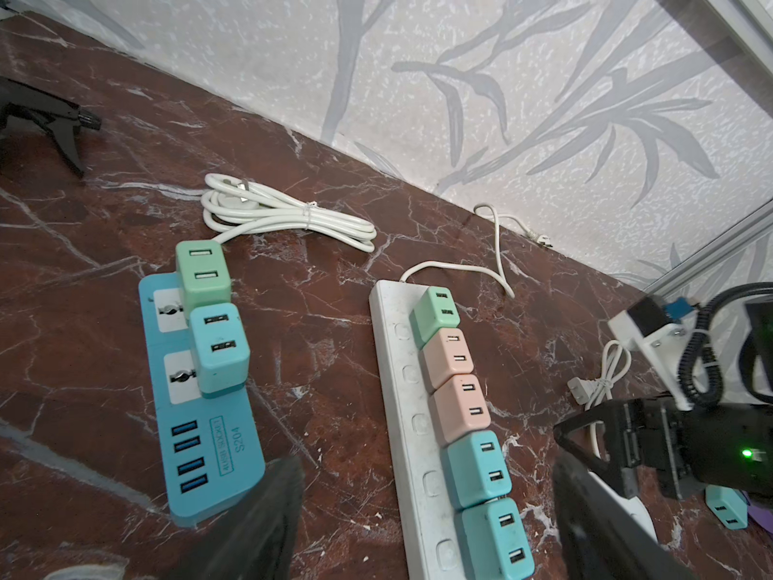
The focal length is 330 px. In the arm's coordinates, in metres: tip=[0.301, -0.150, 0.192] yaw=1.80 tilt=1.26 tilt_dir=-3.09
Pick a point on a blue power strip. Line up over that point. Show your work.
Blue power strip: at (208, 438)
Spot straight below the gripper: (287, 556)
Offset right in the image ≈ -0.067 m
Offset up in the image ≈ 0.049 m
Image right, in the arm's axes = (cos(yaw), sin(yaw)) = (cos(1.80), sin(1.80)) = (-0.227, 0.974)
Image up, in the arm's axes = (-sin(yaw), cos(yaw)) = (-0.974, -0.227)
Move = offset right * image right + offset up * image up = -0.067 * (-0.227, 0.974) + 0.049 * (-0.974, -0.227) = (-0.033, -0.076) m
Goal = tip + move = (0.301, -0.150) + (-0.033, -0.076) = (0.268, -0.226) m
Length of the move = sqrt((-0.033)^2 + (-0.076)^2) = 0.083 m
Lined up before moving (within 0.02 m)? 0.083 >= 0.02, so no
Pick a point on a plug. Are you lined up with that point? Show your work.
Plug: at (218, 335)
Spot straight below the gripper: (287, 556)
Offset right in the image ≈ -0.080 m
Offset up in the image ≈ 0.089 m
Image right, in the arm's axes = (cos(yaw), sin(yaw)) = (cos(1.80), sin(1.80)) = (-0.227, 0.974)
Image up, in the arm's axes = (-sin(yaw), cos(yaw)) = (-0.974, -0.227)
Move = offset right * image right + offset up * image up = -0.080 * (-0.227, 0.974) + 0.089 * (-0.974, -0.227) = (-0.069, -0.098) m
Goal = tip + move = (0.301, -0.150) + (-0.069, -0.098) = (0.232, -0.248) m
Length of the move = sqrt((-0.069)^2 + (-0.098)^2) = 0.120 m
Lined up (within 0.02 m)? 0.120 >= 0.02, so no
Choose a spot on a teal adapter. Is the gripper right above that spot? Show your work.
Teal adapter: at (476, 472)
Spot straight below the gripper: (287, 556)
Offset right in the image ≈ 0.103 m
Offset up in the image ≈ 0.041 m
Image right, in the arm's axes = (cos(yaw), sin(yaw)) = (cos(1.80), sin(1.80)) = (-0.227, 0.974)
Image up, in the arm's axes = (-sin(yaw), cos(yaw)) = (-0.974, -0.227)
Move = offset right * image right + offset up * image up = 0.103 * (-0.227, 0.974) + 0.041 * (-0.974, -0.227) = (-0.063, 0.091) m
Goal = tip + move = (0.301, -0.150) + (-0.063, 0.091) = (0.238, -0.059) m
Length of the move = sqrt((-0.063)^2 + 0.091^2) = 0.111 m
Lined up (within 0.02 m)? 0.111 >= 0.02, so no
